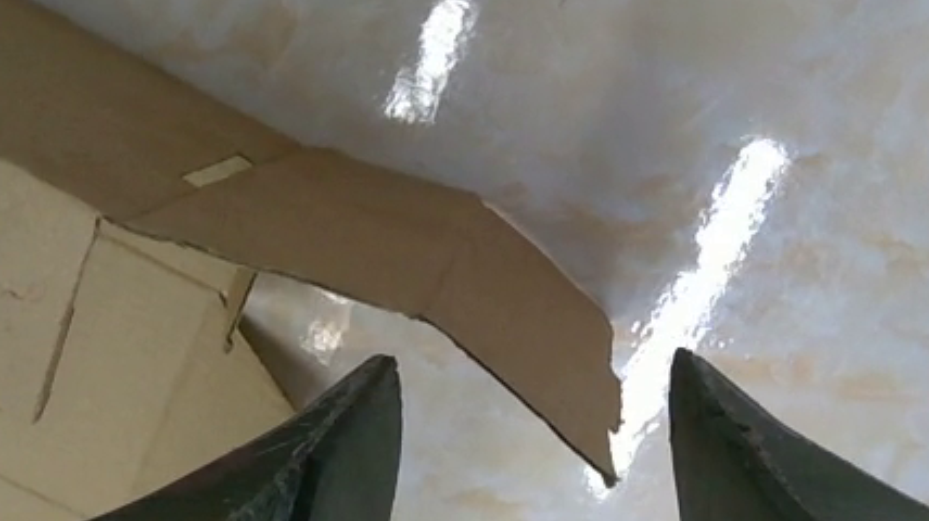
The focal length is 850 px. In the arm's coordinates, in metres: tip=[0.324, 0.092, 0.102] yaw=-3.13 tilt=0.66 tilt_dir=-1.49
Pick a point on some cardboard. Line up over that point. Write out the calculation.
Cardboard: at (174, 166)
Where the gripper would land: (550, 300)
Error right in the picture ≈ -0.079 m
Error up in the picture ≈ 0.032 m
Picture right, in the arm's axes = (cos(yaw), sin(yaw)) = (cos(-3.13), sin(-3.13)) = (-1.000, -0.012)
Picture up, in the arm's axes = (-sin(yaw), cos(yaw)) = (0.012, -1.000)
Move = error right · picture right + error up · picture up = -0.079 · (-1.000, -0.012) + 0.032 · (0.012, -1.000) = (0.079, -0.031) m
Target = tip + move = (0.324, 0.092) + (0.079, -0.031) = (0.403, 0.061) m
Distance to move = √(0.079² + (-0.031)²) = 0.085 m
Lined up to begin with (within 0.02 m)? 0.085 ≥ 0.02, so no
